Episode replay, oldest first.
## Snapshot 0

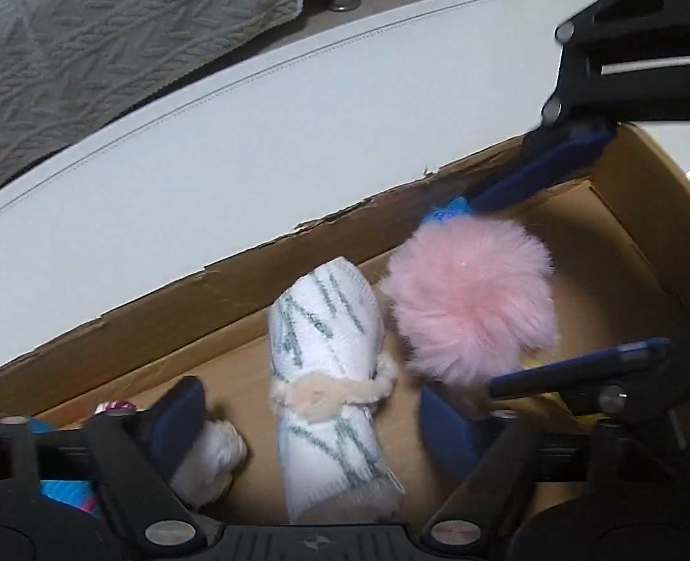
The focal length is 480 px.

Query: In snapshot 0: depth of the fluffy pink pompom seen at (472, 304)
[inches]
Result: Approximately 5.7 inches
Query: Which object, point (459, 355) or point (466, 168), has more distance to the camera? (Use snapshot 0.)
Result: Point (466, 168)
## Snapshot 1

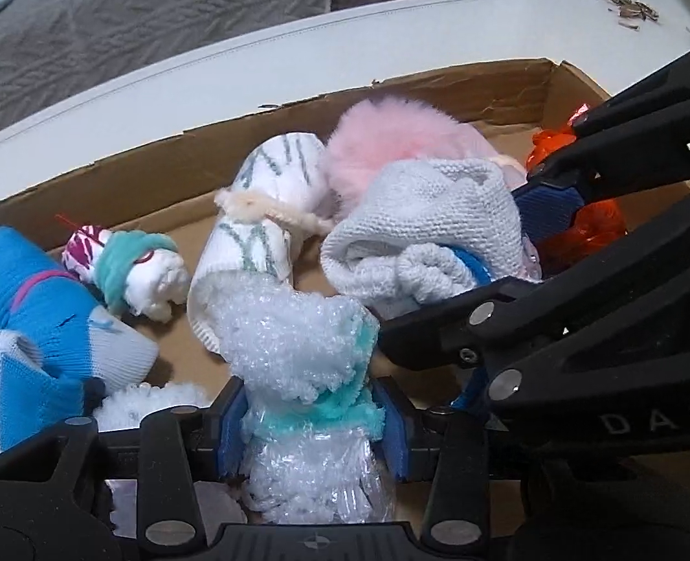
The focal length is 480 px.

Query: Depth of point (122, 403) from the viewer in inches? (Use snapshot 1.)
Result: Approximately 5.2 inches
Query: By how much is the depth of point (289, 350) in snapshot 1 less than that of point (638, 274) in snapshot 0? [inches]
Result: 2.6 inches
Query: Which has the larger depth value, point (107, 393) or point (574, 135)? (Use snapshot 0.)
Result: Point (107, 393)
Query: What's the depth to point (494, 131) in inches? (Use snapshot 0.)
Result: Approximately 9.1 inches
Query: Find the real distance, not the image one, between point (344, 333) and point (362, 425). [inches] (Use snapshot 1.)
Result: Approximately 1.0 inches
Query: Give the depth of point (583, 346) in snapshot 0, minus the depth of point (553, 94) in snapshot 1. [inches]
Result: -1.5 inches
